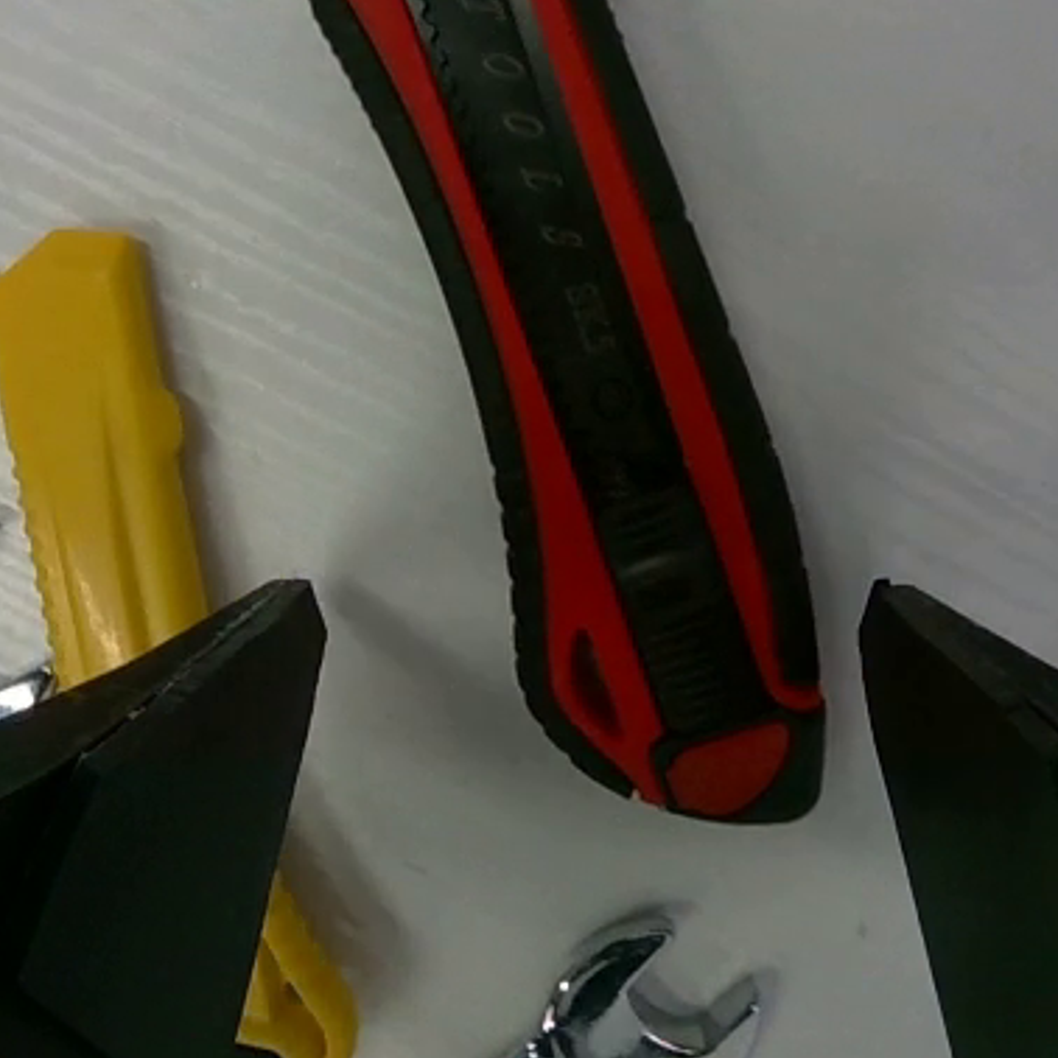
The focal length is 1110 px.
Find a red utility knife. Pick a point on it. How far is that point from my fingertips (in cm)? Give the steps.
Where the fingertips would meet: pixel (583, 606), depth ≈ 14.9 cm
Red utility knife: pixel (566, 320), depth ≈ 13.4 cm
Forward = object depth - fingertip depth = 13.4 - 14.9 = -1.5 cm
Right of the fingertips ≈ -0.2 cm
Down from the fingertips ≈ -3.7 cm
Straight-line distance = √(forward² + right² + down²) = √((-1.5)² + (-0.2)² + (-3.7)²) = 4.0 cm
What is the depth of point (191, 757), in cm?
10.3
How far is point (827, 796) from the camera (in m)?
0.162
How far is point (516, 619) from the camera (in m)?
0.149
